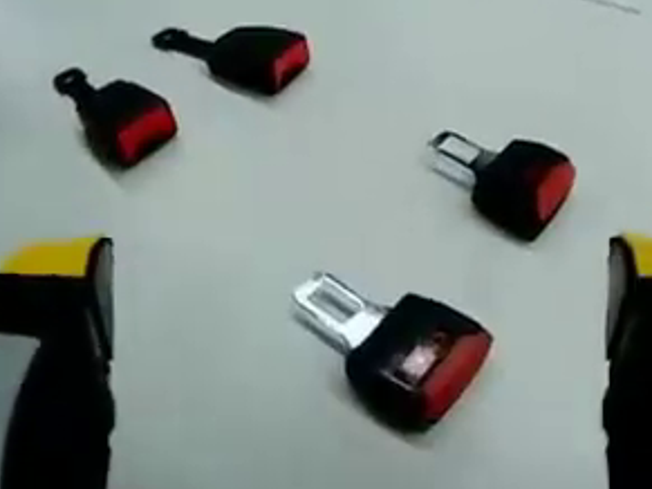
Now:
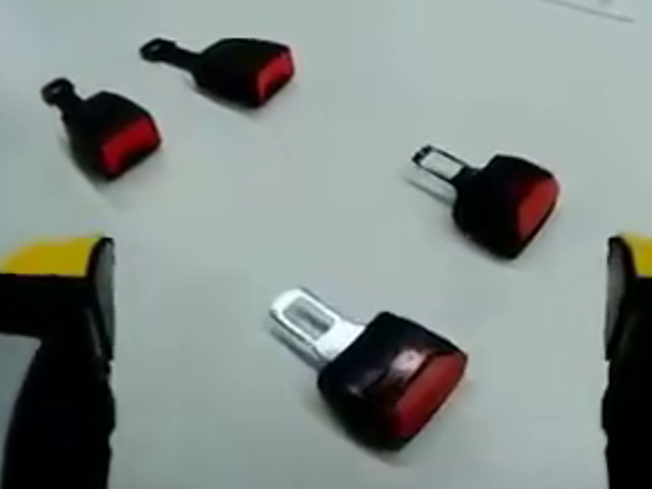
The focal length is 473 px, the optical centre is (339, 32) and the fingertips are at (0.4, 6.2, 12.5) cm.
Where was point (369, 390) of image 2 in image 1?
[397, 372]
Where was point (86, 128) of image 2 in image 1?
[100, 117]
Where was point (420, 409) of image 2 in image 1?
[447, 389]
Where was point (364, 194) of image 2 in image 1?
[381, 180]
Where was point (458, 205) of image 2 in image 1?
[477, 189]
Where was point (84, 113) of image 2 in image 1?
[98, 102]
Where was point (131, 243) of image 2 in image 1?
[133, 241]
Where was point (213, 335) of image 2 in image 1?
[236, 322]
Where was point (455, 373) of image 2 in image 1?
[482, 353]
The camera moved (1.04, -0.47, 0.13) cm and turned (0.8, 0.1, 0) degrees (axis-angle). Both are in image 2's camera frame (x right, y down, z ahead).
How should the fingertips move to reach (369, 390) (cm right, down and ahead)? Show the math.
In image 1: (397, 372)
Lens distortion: too large to triangulate
Depth by eye ≈ 14.0 cm
Right of the camera ≈ 1.1 cm
Down from the camera ≈ 13.4 cm
From the fingertips = (right, down, depth) - fingertips = (1.1, 13.4, 14.0) - (0.4, 6.2, 12.5) = (0.7, 7.2, 1.5) cm
Between the fingers? no
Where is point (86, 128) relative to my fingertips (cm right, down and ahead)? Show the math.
In image 1: (100, 117)
Lens distortion: too large to triangulate
Depth by eye ≈ 26.9 cm
Right of the camera ≈ -16.3 cm
Down from the camera ≈ 6.2 cm
From the fingertips = (right, down, depth) - fingertips = (-16.3, 6.2, 26.9) - (0.4, 6.2, 12.5) = (-16.7, 0.0, 14.4) cm
Between the fingers? no
